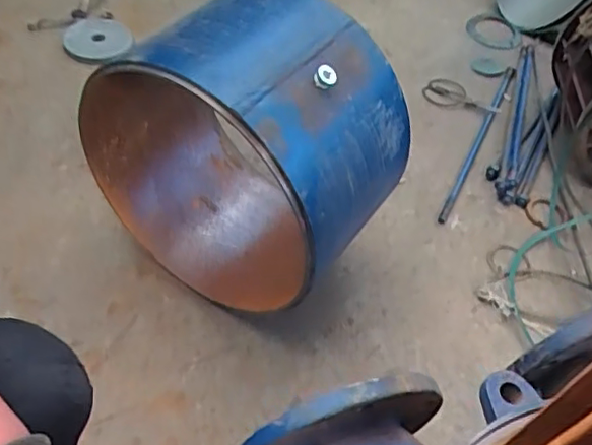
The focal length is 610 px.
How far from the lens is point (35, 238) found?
0.99m

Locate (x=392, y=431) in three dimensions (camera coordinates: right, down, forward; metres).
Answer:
(0.078, 0.168, 0.493)

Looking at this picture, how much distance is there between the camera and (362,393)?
0.46 m

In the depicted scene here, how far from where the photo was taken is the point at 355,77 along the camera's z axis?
768mm

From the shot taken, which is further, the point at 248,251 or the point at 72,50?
the point at 72,50

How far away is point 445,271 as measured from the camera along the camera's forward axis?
1088 millimetres

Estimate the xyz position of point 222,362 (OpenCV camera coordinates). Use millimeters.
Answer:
(-110, 210, 913)

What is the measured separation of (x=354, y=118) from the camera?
774 millimetres

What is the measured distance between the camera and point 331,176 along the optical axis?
767 mm

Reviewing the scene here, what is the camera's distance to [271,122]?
69.3 centimetres

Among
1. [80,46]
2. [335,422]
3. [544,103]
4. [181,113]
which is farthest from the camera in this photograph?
[544,103]

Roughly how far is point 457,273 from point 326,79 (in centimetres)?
51.1

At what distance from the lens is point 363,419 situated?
1.557 feet

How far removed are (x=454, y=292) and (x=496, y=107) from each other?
572 millimetres

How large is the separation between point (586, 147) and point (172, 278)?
0.85 meters

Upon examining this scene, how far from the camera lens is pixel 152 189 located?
99.7cm

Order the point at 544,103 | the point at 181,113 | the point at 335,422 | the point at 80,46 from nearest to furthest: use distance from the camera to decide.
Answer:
the point at 335,422, the point at 181,113, the point at 80,46, the point at 544,103

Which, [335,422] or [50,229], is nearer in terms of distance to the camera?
[335,422]

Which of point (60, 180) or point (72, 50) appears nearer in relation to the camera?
point (60, 180)

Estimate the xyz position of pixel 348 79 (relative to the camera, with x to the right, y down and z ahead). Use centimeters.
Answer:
(6.5, -17.5, 75.3)

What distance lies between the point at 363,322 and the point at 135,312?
0.36m

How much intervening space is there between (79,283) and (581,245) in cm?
89.9

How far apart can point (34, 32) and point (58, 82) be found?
0.17 metres
